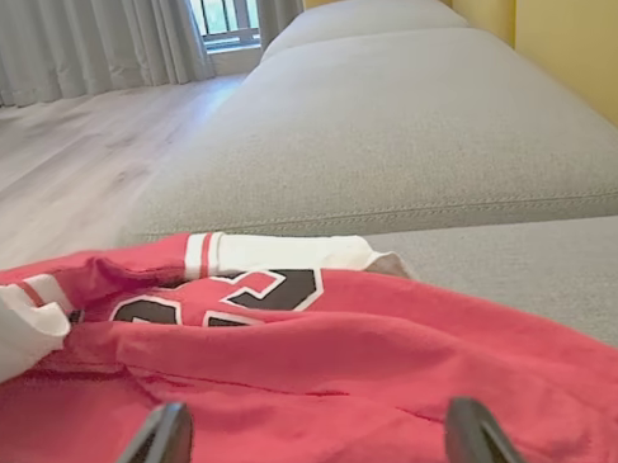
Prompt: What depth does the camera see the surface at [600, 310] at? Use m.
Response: 0.289 meters

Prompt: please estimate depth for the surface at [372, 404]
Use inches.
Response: 7.2 inches

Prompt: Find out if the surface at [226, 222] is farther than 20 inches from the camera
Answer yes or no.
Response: yes

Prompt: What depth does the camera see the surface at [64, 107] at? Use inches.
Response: 140.5 inches

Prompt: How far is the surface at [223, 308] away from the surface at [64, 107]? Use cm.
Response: 362.6 centimeters

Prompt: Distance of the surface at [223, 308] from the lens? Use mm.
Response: 246 millimeters

